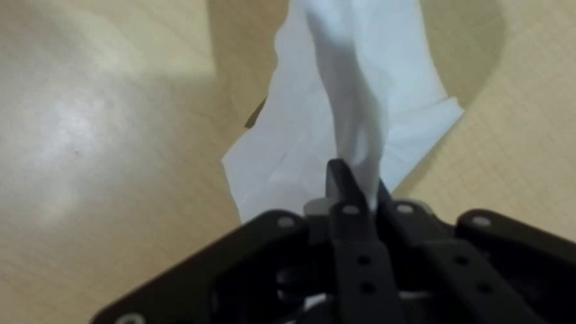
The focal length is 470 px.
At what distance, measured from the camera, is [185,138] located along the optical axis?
26.9cm

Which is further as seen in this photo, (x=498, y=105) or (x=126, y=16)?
(x=498, y=105)

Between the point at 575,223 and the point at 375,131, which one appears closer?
the point at 375,131

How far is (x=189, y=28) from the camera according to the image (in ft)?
0.785

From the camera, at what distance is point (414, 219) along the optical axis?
4.98 inches

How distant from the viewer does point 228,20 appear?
0.782 ft

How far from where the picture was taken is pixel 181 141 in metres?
0.270

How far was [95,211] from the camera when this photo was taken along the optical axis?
0.290 m

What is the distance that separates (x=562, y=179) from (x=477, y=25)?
11.7 cm

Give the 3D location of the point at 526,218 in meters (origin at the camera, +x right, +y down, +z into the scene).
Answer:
(0.151, 0.036, 0.305)

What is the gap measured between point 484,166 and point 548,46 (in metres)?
0.075

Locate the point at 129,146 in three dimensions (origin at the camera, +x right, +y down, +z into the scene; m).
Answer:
(-0.093, -0.009, 0.270)

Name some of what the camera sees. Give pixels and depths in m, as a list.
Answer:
- white tissue (346,72): 0.155 m

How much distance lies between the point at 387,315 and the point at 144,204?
233 mm

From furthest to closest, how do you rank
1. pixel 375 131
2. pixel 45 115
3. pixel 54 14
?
pixel 45 115 → pixel 54 14 → pixel 375 131

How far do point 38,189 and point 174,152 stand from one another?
90 mm

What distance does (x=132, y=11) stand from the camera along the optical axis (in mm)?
234

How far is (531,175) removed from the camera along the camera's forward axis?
29.0 centimetres
